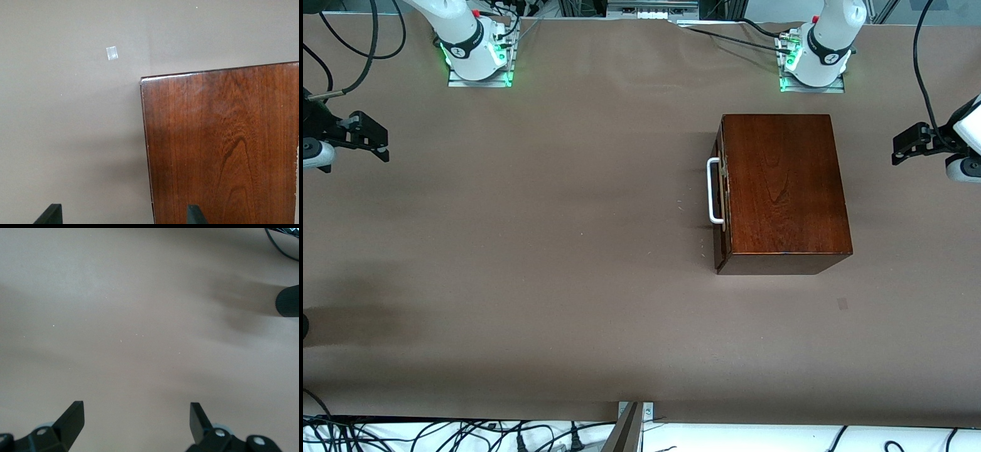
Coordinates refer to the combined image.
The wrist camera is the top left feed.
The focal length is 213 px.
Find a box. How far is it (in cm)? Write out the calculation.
Location: (221, 158)
Edges: (148, 169), (297, 154)
Size in pixels = √((297 − 148)² + (169 − 154)²) = 150 px
True size ≈ 25.5 cm
Depth = focal length × true size ÷ size in pixels = 213 × 25.5 ÷ 150 = 36.2 cm
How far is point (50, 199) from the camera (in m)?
0.60
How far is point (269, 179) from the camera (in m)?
0.37
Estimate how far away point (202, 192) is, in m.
0.38
